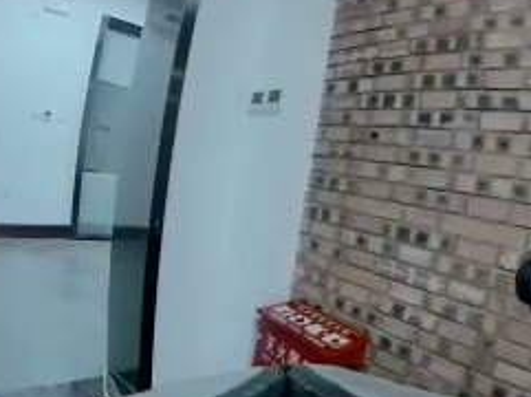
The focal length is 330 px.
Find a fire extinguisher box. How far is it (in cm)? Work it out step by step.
Pixel: (294, 331)
Opposite edges: (259, 332), (362, 335)
Span in the image = sqrt((362 - 259)^2 + (335 - 332)^2) = 103 px
Actual span ≈ 35.1 cm
Depth = focal length * actual span / span in the image = 330 * 35.1 / 103 = 112.5 cm
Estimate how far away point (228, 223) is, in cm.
129.5
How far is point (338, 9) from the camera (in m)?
1.242
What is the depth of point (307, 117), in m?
1.254
